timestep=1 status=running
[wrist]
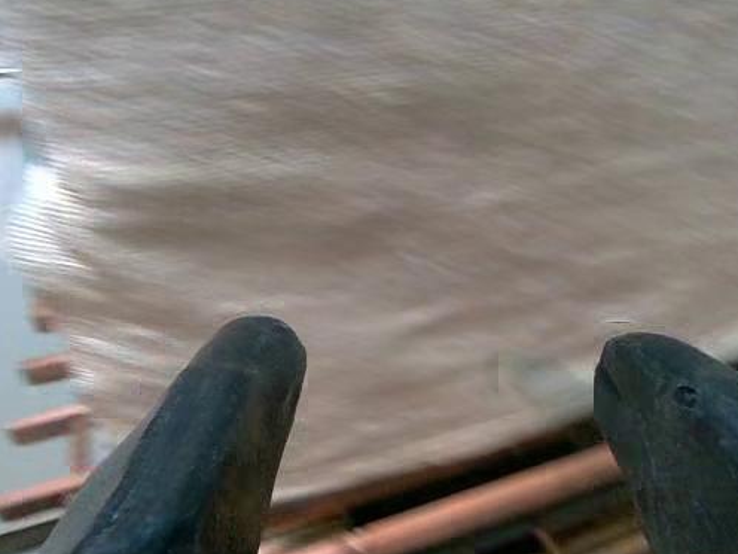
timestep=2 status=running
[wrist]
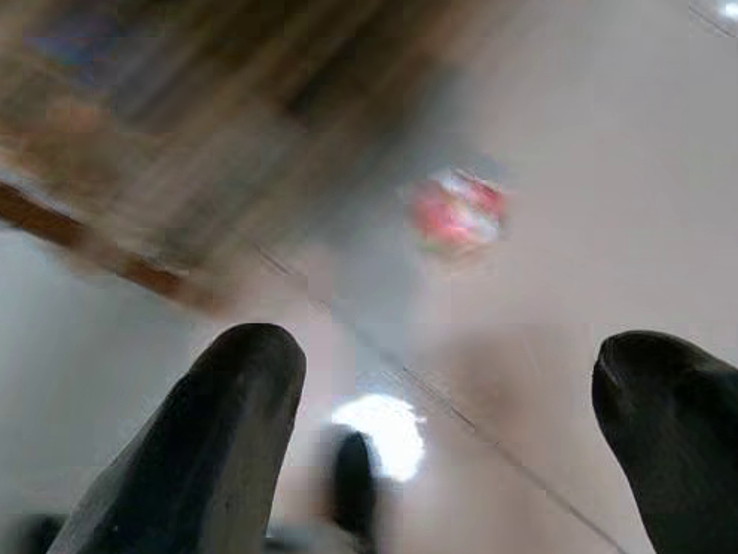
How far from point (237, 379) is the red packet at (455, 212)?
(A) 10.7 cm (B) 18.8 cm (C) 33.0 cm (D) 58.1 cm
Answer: D
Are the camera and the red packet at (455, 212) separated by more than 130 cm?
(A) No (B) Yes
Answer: A
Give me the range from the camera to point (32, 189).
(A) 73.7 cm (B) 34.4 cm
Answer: B
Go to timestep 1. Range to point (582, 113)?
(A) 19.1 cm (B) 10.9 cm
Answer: A
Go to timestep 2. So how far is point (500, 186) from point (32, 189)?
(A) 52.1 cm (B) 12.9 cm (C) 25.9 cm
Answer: A
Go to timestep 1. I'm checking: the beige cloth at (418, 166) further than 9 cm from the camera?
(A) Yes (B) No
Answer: A
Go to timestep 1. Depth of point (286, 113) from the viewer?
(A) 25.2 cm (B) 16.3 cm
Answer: B
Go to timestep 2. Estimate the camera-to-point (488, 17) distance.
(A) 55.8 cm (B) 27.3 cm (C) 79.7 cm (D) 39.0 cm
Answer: C
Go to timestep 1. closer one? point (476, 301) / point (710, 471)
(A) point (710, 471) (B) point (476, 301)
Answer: A
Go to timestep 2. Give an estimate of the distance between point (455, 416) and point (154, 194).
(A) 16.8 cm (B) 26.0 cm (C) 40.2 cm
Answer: C
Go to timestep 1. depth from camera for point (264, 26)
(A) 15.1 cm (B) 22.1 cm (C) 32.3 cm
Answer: A
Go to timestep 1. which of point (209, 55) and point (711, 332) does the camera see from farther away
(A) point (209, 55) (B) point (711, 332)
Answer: B
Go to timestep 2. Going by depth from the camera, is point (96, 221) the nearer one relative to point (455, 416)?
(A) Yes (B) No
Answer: A
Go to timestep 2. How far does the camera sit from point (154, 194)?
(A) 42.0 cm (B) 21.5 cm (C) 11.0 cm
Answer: A
